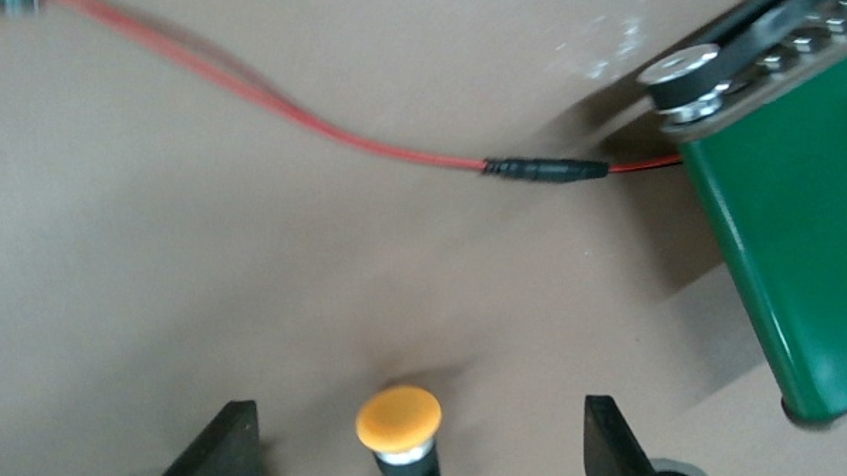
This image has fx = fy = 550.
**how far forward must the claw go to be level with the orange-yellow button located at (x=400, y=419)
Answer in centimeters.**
8.1 centimeters

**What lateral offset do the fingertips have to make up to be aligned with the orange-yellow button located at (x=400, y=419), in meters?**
0.017 meters to the left

